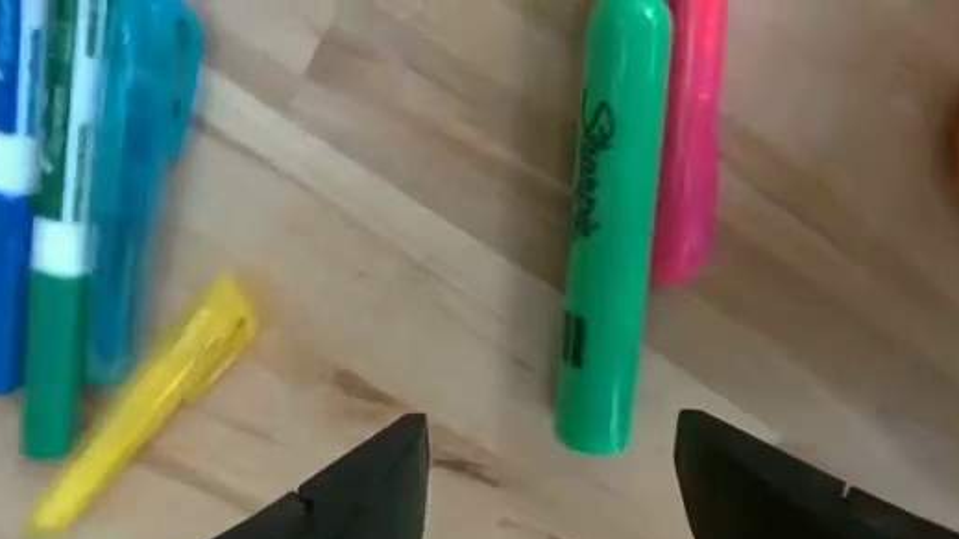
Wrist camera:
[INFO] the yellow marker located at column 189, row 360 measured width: 1.1 cm.
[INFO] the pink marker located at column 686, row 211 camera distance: 12.8 cm.
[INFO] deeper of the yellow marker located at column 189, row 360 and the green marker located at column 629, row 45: The yellow marker.
